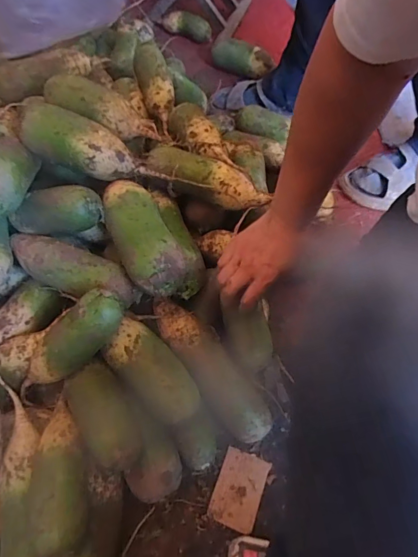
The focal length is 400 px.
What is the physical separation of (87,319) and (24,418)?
163 mm

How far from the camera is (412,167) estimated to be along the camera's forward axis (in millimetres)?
759

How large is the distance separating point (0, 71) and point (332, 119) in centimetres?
53.6

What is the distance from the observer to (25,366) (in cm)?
50.5

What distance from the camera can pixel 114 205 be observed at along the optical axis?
53.3 cm

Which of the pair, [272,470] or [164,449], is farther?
[272,470]

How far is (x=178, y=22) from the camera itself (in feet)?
3.51

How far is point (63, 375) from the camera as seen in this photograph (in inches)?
18.90

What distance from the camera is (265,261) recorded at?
47.0 centimetres

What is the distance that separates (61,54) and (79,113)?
0.611 feet

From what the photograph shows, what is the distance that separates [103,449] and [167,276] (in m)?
0.20

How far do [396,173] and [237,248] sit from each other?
458 mm

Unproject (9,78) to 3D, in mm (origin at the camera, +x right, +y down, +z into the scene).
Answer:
(-313, -315, 624)

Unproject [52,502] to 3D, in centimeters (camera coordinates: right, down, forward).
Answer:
(-16.2, 23.1, 41.1)

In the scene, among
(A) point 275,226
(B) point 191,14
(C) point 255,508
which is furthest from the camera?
(B) point 191,14

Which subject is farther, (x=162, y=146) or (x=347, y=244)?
(x=347, y=244)

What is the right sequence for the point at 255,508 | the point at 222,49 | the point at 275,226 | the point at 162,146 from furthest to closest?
the point at 222,49
the point at 162,146
the point at 255,508
the point at 275,226

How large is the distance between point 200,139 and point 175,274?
26.2 cm

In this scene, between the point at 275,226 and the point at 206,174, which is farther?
the point at 206,174

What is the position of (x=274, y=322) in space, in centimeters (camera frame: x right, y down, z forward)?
(10.7, 7.2, 65.1)

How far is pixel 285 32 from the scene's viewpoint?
104.9 centimetres

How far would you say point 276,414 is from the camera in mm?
594

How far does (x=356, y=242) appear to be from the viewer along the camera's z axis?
764 millimetres
